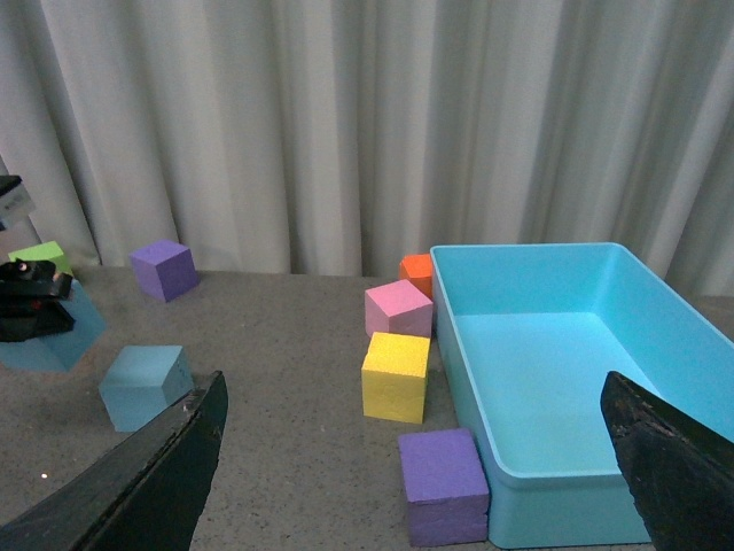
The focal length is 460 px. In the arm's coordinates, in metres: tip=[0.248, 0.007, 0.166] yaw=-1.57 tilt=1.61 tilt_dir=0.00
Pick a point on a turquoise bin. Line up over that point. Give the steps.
Turquoise bin: at (552, 380)
Where the gripper would land: below the image
Error right in the image ≈ 0.185 m
Error up in the image ≈ 0.311 m
Image right, in the arm's axes = (cos(yaw), sin(yaw)) = (cos(-1.57), sin(-1.57)) = (0.001, -1.000)
Image up, in the arm's axes = (-sin(yaw), cos(yaw)) = (1.000, 0.001)
Move = error right × image right + error up × image up = 0.185 × (0.001, -1.000) + 0.311 × (1.000, 0.001) = (0.311, -0.185) m
Target = tip + move = (0.248, 0.007) + (0.311, -0.185) = (0.559, -0.178) m
Length of the move = √(0.311² + (-0.185)²) = 0.362 m
Lined up before moving (within 0.02 m)? 0.362 ≥ 0.02, so no
